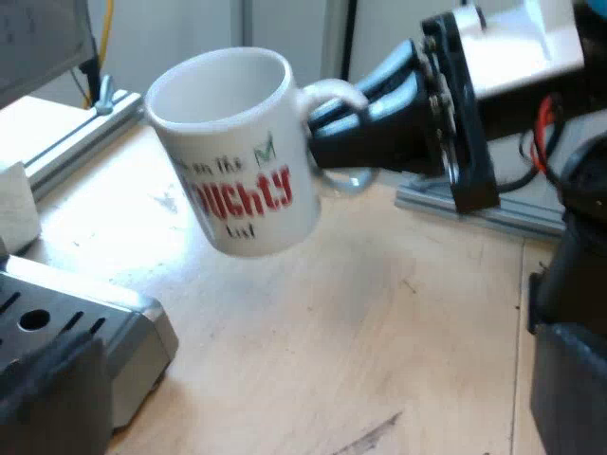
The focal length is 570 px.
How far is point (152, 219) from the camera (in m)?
0.556
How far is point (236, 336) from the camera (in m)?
0.449
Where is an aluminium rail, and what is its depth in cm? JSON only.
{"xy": [521, 219], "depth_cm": 57.8}
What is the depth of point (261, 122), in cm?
28.7
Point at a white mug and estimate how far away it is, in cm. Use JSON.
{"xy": [237, 152], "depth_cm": 29.3}
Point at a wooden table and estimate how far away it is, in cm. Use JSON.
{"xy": [360, 322], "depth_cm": 47.2}
